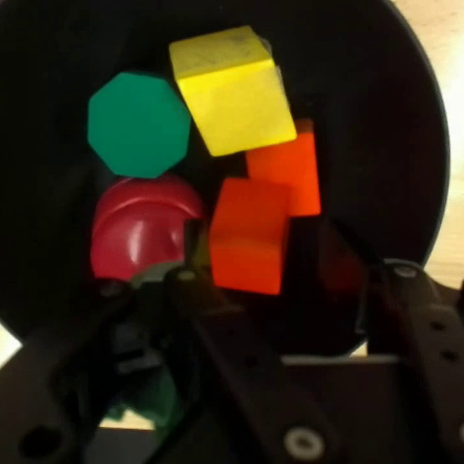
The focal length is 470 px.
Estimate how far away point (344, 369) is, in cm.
9.3
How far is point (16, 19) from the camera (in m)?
0.142
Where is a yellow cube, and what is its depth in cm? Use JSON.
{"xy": [225, 73], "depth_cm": 16.0}
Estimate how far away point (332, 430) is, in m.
0.070
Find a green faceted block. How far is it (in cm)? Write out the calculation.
Position in the image: (139, 115)
Edges: (105, 84), (171, 166)
Size in the image = sqrt((171 - 105)**2 + (166 - 84)**2) = 105 px
Real size ~ 3.8 cm
Distance from the camera = focal length * real size / size in the image = 470 * 3.8 / 105 = 17.0 cm
